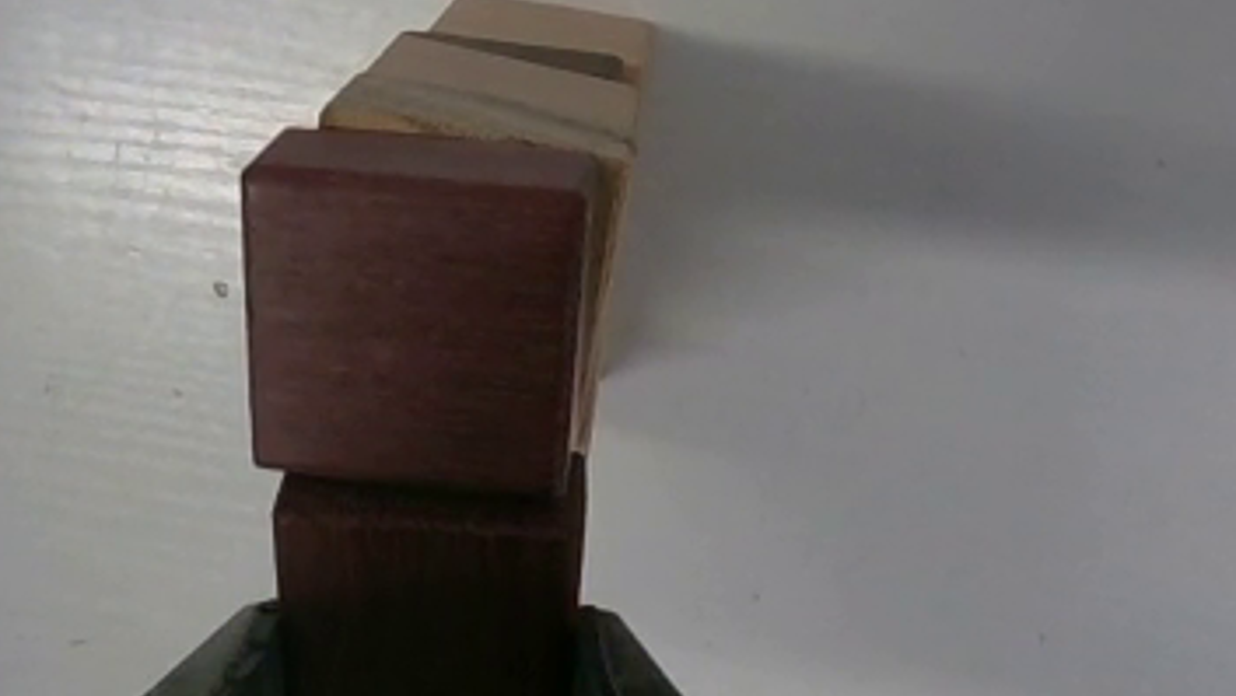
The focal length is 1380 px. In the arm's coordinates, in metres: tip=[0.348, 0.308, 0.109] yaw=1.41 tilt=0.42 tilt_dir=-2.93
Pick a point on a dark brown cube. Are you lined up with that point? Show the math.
Dark brown cube: at (425, 599)
Going straight down, the gripper lands at: (430, 643)
Error right in the picture ~ 0.002 m
Error up in the picture ~ 0.012 m
Picture right, in the arm's axes = (cos(yaw), sin(yaw)) = (cos(1.41), sin(1.41)) = (0.160, 0.987)
Picture up, in the arm's axes = (-sin(yaw), cos(yaw)) = (-0.987, 0.160)
Move = error right * picture right + error up * picture up = 0.002 * (0.160, 0.987) + 0.012 * (-0.987, 0.160) = (-0.012, 0.004) m
Target = tip + move = (0.348, 0.308) + (-0.012, 0.004) = (0.336, 0.312) m
Distance to move = sqrt((-0.012)**2 + 0.004**2) = 0.013 m
Lined up (within 0.02 m)? 0.013 < 0.02, so yes
